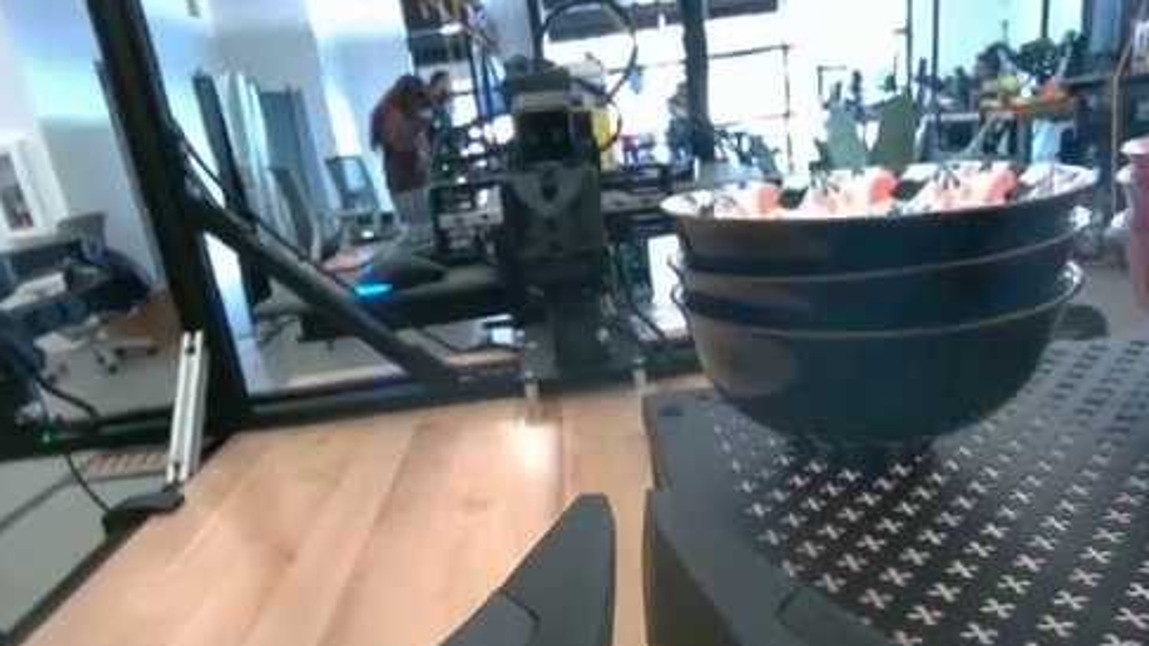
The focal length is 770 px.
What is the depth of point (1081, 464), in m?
0.23
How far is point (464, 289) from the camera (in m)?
1.05
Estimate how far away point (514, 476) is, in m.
0.59
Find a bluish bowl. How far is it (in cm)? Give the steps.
Location: (859, 389)
Edges: (718, 385), (1044, 349)
Size in pixels = √((1044 - 718)² + (385 - 349)²) = 328 px
Real size ≈ 9.2 cm
Depth = focal length × real size / size in pixels = 770 × 9.2 / 328 = 21.6 cm
